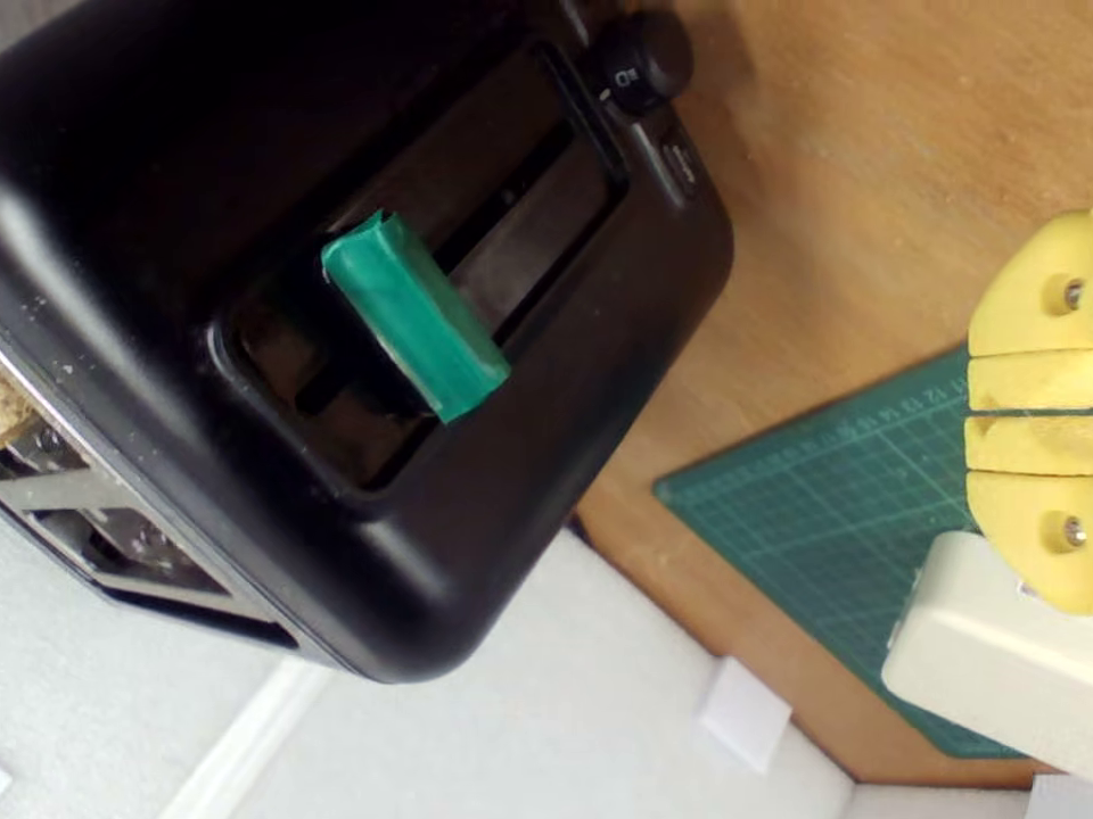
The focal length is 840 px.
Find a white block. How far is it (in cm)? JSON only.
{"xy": [742, 709], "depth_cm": 73.9}
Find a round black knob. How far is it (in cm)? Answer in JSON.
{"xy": [641, 58], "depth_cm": 32.9}
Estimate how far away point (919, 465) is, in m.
0.475
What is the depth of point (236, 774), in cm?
57.7
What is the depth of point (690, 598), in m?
0.718
